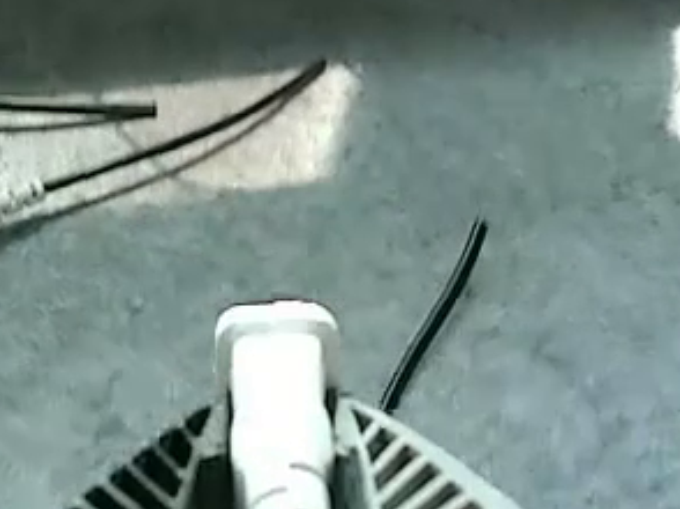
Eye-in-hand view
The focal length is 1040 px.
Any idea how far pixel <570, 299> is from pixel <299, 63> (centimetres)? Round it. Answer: 14
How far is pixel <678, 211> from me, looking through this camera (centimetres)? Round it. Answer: 38
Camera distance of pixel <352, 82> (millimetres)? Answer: 399
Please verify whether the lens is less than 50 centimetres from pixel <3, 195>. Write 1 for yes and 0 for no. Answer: 1
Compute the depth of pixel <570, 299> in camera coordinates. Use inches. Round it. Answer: 13
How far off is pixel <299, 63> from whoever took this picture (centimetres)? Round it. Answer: 40
